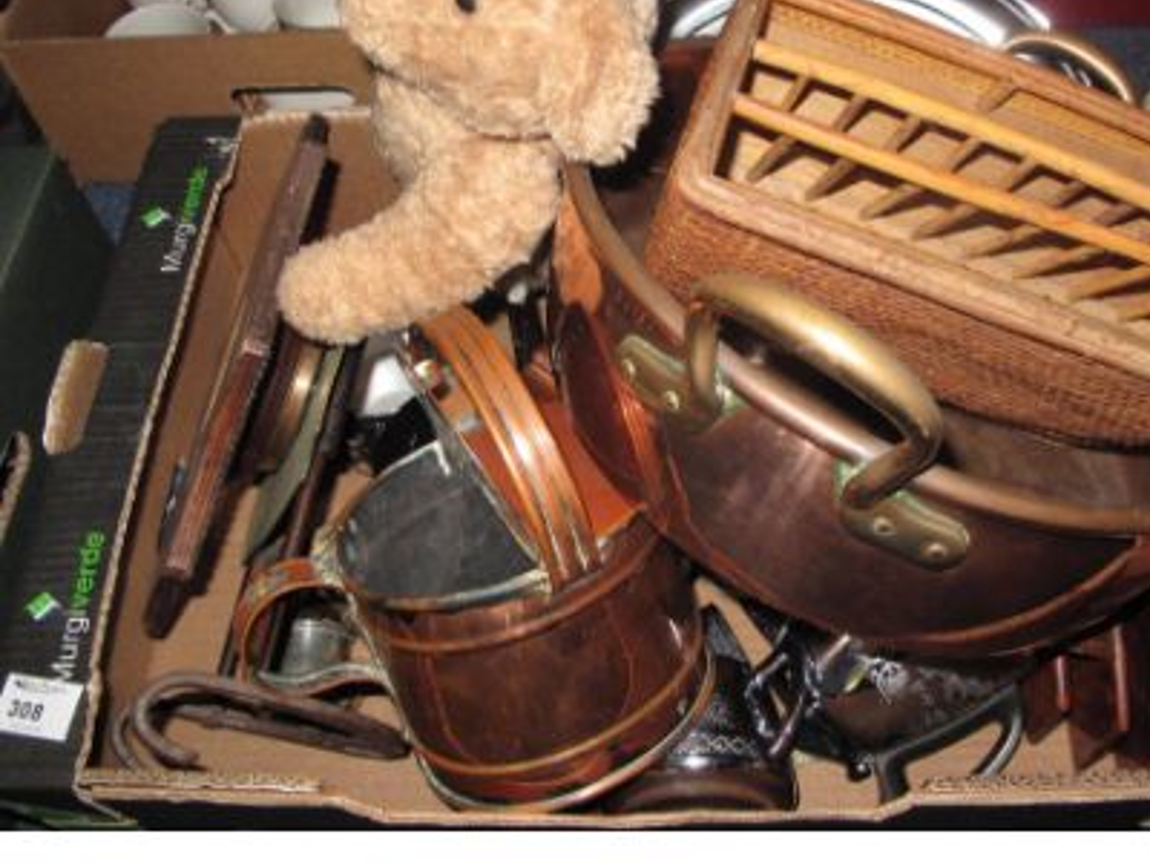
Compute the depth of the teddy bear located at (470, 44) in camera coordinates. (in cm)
The estimated depth of the teddy bear located at (470, 44) from the camera is 76.5 cm.
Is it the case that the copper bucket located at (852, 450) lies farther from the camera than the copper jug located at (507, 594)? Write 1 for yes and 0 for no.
0
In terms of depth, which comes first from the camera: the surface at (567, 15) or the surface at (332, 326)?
Between the surface at (567, 15) and the surface at (332, 326), the one more in the foreground is the surface at (567, 15).
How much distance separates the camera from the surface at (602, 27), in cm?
From the lens, the surface at (602, 27) is about 75.5 cm away.
